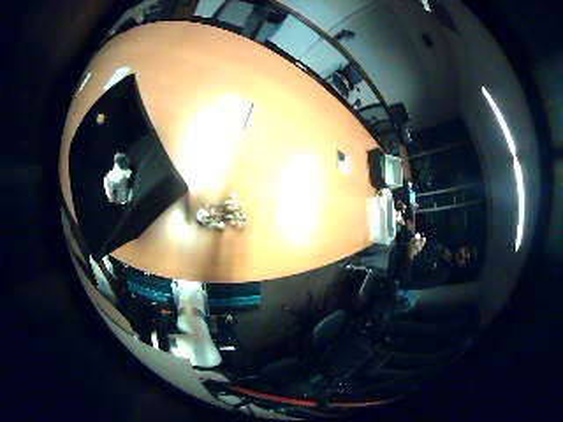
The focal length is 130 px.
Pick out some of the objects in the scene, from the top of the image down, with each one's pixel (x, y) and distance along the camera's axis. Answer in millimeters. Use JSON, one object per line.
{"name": "black office chair", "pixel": [350, 72], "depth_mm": 1881}
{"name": "black office chair", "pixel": [338, 80], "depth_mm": 2006}
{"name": "white box", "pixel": [393, 176], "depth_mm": 1308}
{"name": "white box", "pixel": [380, 208], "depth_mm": 985}

